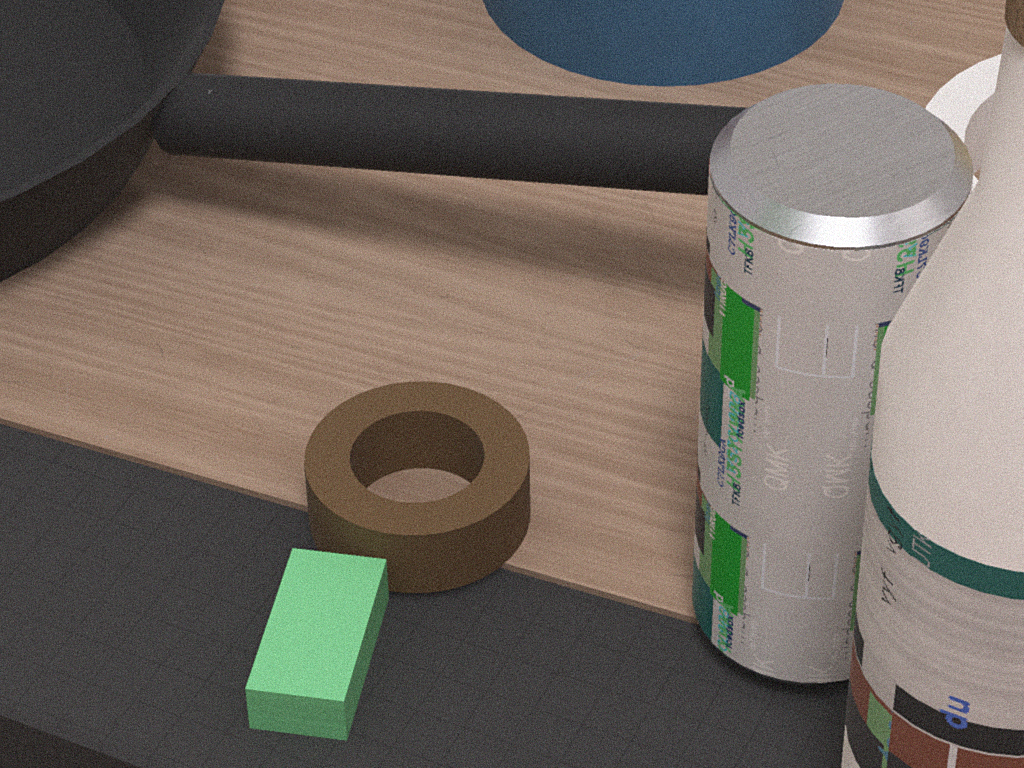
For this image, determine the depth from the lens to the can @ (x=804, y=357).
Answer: 57.8 centimeters
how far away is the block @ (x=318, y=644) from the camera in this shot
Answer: 64.3 centimeters
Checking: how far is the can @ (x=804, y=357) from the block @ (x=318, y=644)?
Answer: 13.7 centimeters
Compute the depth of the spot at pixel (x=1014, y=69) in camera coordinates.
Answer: 47.1 centimeters
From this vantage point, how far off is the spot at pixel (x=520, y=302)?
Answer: 74.9 centimeters
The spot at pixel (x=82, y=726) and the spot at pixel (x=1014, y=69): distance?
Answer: 28.0 centimeters
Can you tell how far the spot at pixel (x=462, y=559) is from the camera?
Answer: 66.6 centimeters
